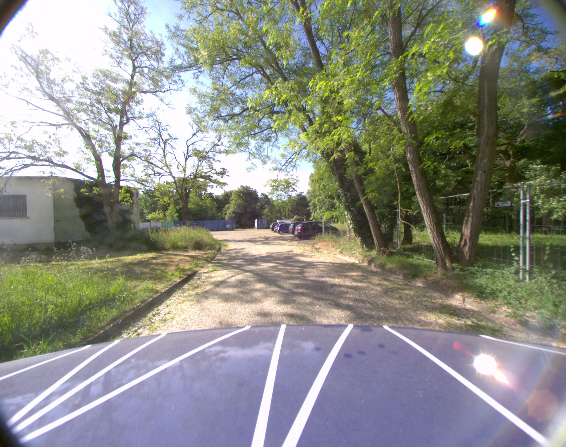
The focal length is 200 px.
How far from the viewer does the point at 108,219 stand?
53.7 ft

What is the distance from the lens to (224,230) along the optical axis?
46940 mm

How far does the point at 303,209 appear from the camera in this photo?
6023 centimetres

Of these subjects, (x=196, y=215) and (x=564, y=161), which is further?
(x=196, y=215)

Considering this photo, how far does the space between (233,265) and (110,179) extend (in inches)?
453

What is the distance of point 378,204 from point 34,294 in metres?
9.75

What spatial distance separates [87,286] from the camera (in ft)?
12.2

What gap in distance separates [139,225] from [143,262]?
1643 centimetres

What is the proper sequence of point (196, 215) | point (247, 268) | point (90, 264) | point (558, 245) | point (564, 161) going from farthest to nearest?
1. point (196, 215)
2. point (564, 161)
3. point (558, 245)
4. point (90, 264)
5. point (247, 268)

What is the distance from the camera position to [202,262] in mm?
9265

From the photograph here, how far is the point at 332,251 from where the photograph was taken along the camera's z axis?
34.0 ft

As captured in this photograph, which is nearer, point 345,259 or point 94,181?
point 345,259

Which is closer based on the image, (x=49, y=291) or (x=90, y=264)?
(x=49, y=291)

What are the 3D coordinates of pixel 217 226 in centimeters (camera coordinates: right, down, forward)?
(-1570, 23, 4710)

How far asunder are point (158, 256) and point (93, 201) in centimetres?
942

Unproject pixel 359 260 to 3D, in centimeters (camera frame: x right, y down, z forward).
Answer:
(296, 134, 777)

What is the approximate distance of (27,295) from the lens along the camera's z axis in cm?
344

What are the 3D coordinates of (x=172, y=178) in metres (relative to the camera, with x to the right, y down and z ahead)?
(-12.66, -5.35, 22.54)

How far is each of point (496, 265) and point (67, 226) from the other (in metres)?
21.6

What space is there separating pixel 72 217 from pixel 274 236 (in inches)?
698

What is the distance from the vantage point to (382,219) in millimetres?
8573

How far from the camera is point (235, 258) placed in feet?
33.0

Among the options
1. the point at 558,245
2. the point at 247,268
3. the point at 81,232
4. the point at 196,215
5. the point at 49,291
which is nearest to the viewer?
the point at 49,291
